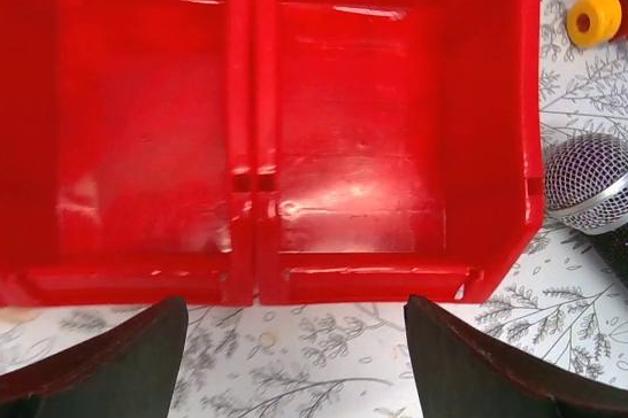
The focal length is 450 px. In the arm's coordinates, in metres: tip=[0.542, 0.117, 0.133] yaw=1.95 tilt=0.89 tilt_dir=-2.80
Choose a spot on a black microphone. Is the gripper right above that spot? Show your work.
Black microphone: at (599, 195)
Spot straight below the gripper: (290, 291)
Error right in the image ≈ 0.154 m
Error up in the image ≈ 0.047 m
Image right, in the arm's axes = (cos(yaw), sin(yaw)) = (cos(1.95), sin(1.95)) = (-0.370, 0.929)
Image up, in the arm's axes = (-sin(yaw), cos(yaw)) = (-0.929, -0.370)
Move = error right × image right + error up × image up = 0.154 × (-0.370, 0.929) + 0.047 × (-0.929, -0.370) = (-0.101, 0.126) m
New position = tip + move = (0.542, 0.117) + (-0.101, 0.126) = (0.441, 0.243) m
Distance to move = √((-0.101)² + 0.126²) = 0.161 m
Lined up (within 0.02 m)? 0.161 ≥ 0.02, so no
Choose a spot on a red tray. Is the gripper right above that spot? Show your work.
Red tray: at (208, 136)
Spot straight below the gripper: (290, 291)
Error right in the image ≈ -0.045 m
Error up in the image ≈ 0.084 m
Image right, in the arm's axes = (cos(yaw), sin(yaw)) = (cos(1.95), sin(1.95)) = (-0.370, 0.929)
Image up, in the arm's axes = (-sin(yaw), cos(yaw)) = (-0.929, -0.370)
Move = error right × image right + error up × image up = -0.045 × (-0.370, 0.929) + 0.084 × (-0.929, -0.370) = (-0.061, -0.073) m
New position = tip + move = (0.542, 0.117) + (-0.061, -0.073) = (0.481, 0.044) m
Distance to move = √((-0.061)² + (-0.073)²) = 0.095 m
Lined up (within 0.02 m)? 0.095 ≥ 0.02, so no
